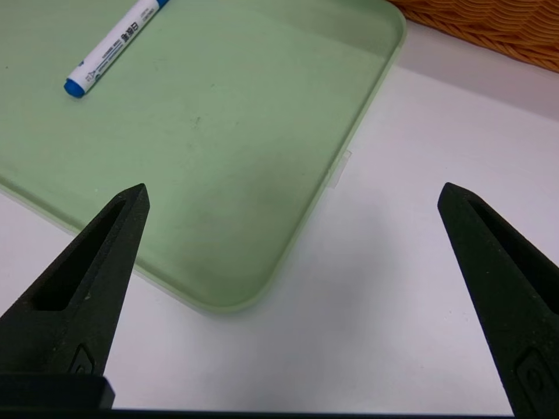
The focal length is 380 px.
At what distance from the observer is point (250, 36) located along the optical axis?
305mm

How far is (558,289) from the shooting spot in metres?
0.082

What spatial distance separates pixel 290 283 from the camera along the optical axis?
0.758ft

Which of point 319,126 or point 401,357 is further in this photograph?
point 319,126

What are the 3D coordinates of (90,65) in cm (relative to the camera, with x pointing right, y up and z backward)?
(-14.7, 11.2, -28.4)

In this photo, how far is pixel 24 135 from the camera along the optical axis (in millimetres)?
280

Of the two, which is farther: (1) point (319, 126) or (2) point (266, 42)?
(2) point (266, 42)

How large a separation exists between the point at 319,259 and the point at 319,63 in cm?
15.4

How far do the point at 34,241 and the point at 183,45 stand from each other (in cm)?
18.9

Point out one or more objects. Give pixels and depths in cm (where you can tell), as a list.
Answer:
- tray [233, 175]: 25.9 cm
- blue cap [162, 2]

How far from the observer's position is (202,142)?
10.63 inches

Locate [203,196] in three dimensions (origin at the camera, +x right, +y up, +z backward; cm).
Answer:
(-5.2, 0.8, -25.4)

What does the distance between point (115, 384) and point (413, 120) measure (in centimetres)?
25.8

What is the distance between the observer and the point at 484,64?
0.286 meters

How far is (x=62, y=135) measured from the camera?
27.9cm

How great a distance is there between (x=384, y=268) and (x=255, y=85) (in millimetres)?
163

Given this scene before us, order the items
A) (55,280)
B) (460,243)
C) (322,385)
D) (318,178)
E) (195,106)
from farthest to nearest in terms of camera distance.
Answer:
(195,106), (318,178), (322,385), (460,243), (55,280)

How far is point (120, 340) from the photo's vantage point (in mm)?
222
